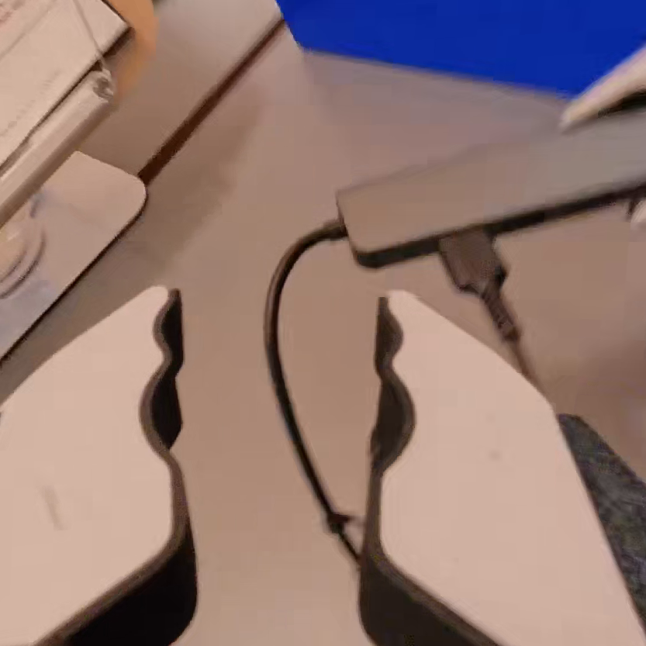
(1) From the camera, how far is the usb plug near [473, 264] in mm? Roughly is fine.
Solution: 168
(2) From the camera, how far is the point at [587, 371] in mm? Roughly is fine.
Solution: 287
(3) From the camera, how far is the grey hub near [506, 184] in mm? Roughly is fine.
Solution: 180
